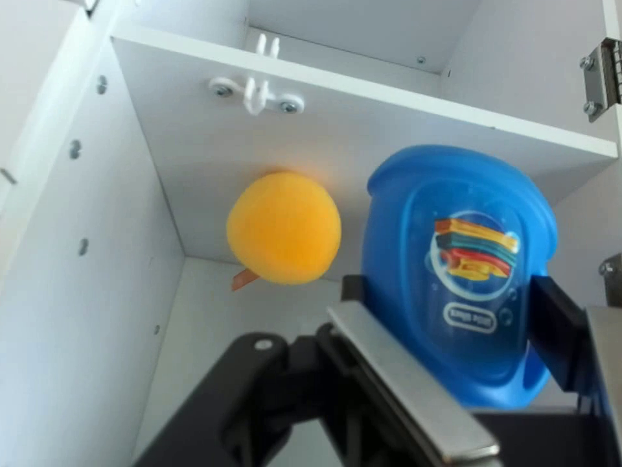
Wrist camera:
Which sideways nudge to the round yellow toy at (x=285, y=226) is the risky one with the blue bottle at (x=462, y=259) nearby, right or left from the camera's view? Format: JSON
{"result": "right"}
Scanning the image like a line of Arabic text, which would you come to first, the round yellow toy at (x=285, y=226) or the blue bottle at (x=462, y=259)? Format: JSON
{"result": "the blue bottle"}
If someone said the blue bottle at (x=462, y=259) is nearer the camera than the round yellow toy at (x=285, y=226), would they be wrong or right? Format: JSON
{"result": "right"}
